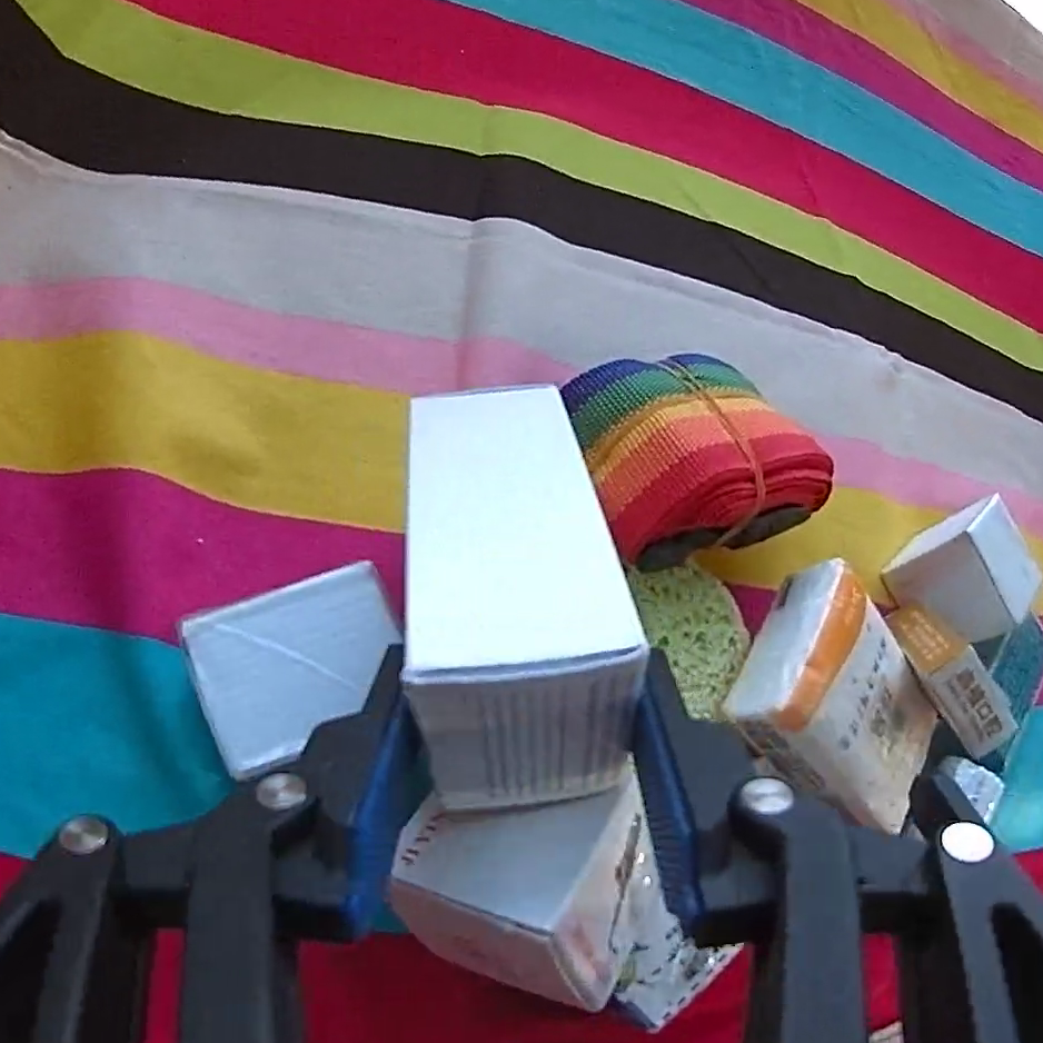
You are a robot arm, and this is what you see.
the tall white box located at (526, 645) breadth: 3 cm
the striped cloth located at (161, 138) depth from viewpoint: 21 cm
